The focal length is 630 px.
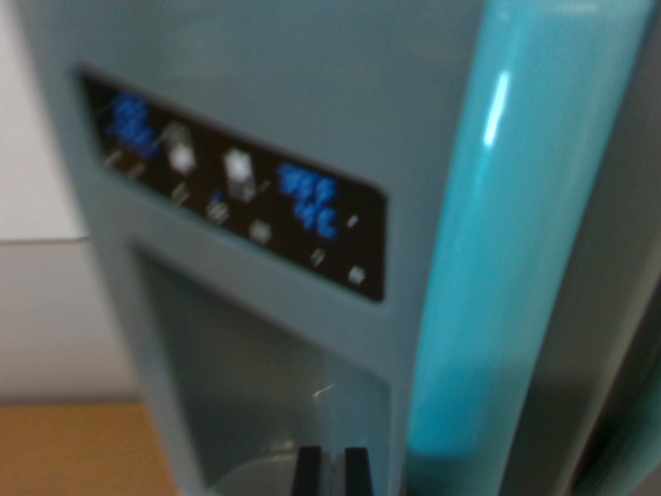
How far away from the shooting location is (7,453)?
541 millimetres

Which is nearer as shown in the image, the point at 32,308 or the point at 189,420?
the point at 189,420

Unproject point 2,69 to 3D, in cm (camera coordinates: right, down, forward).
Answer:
(-20.4, -11.4, 39.1)

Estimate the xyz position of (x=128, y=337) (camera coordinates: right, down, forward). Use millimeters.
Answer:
(-75, 30, 229)

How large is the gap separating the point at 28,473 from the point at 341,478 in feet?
1.61

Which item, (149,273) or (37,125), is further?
(37,125)

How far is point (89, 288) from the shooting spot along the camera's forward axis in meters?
0.51

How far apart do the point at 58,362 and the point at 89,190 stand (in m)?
0.43

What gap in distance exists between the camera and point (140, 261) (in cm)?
20.7

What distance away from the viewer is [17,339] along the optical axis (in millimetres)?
547

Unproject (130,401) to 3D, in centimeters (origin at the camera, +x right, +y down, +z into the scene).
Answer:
(-19.1, 13.7, 59.4)

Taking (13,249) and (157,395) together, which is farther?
(13,249)

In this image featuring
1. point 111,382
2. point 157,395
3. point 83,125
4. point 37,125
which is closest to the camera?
point 83,125

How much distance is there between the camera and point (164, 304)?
0.22 m

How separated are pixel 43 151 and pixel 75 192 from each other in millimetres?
272

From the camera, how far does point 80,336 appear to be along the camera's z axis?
54.7cm

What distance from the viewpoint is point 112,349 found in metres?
0.56

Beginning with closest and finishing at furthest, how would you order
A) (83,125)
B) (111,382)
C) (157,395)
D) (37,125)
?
(83,125)
(157,395)
(37,125)
(111,382)

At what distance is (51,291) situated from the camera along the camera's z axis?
0.51 meters

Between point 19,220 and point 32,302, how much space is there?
0.276 feet

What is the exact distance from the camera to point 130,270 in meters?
0.21

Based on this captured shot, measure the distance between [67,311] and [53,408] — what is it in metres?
0.11

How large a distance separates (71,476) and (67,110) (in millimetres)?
438
